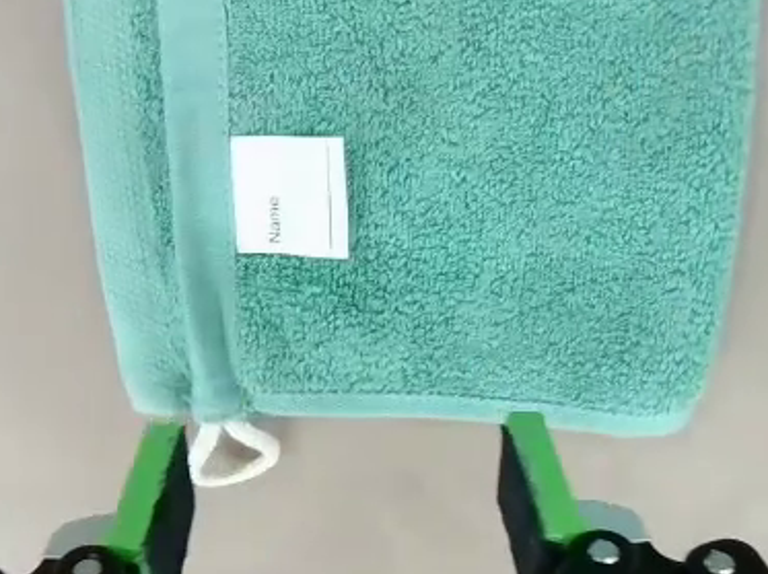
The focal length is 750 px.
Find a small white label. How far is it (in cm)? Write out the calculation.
Pixel: (291, 180)
Edge pixels: (289, 138), (289, 254)
Apparent span = 254 - 138 = 116 px
Real span ~ 3.2 cm
Distance = focal length * real span / apparent span = 750 * 3.2 / 116 = 20.7 cm
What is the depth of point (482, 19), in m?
0.181
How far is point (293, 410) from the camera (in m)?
0.223
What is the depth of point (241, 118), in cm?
19.3
